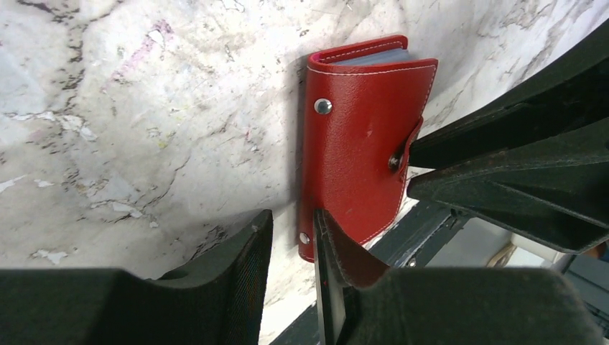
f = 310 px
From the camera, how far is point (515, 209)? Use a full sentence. Looking through the camera, point (515, 209) is about 15.0 centimeters away.
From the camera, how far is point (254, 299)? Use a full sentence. Looking through the camera, point (254, 299) is about 9.5 centimeters away.
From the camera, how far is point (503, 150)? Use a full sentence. Looking through the camera, point (503, 150) is about 13.1 centimeters away.
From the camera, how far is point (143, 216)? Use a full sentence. Looking through the camera, point (143, 216) is about 11.0 centimeters away.
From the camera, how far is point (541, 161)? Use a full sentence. Looking through the camera, point (541, 161) is about 11.9 centimeters away.
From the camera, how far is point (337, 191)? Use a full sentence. Looking through the camera, point (337, 191) is about 14.9 centimeters away.
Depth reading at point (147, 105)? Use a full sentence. Looking through the camera, point (147, 105) is about 9.5 centimeters away.
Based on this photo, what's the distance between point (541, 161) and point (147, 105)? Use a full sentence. The distance of point (541, 161) from point (147, 105) is about 14.2 centimeters.
